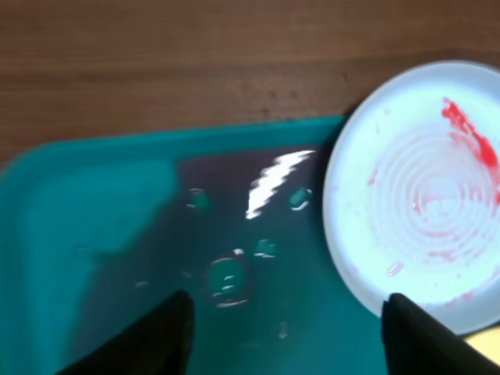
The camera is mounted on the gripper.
- the tray at pixel (117, 223) lateral displacement from the gripper axis: left by 11.3 cm
- end effector approach distance the tray at pixel (117, 223): 11.8 cm
